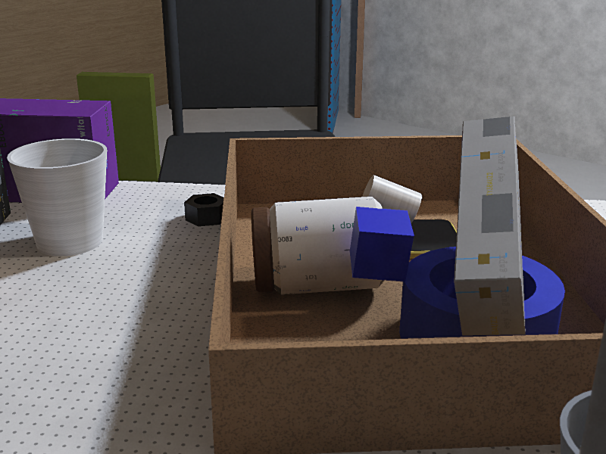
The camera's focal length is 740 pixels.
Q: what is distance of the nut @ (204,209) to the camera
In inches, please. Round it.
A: 29 inches.
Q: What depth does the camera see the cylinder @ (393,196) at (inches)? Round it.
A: 28 inches.
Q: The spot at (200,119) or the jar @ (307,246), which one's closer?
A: The jar @ (307,246).
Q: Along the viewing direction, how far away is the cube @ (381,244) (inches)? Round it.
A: 20 inches.
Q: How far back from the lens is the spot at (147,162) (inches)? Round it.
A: 104 inches.
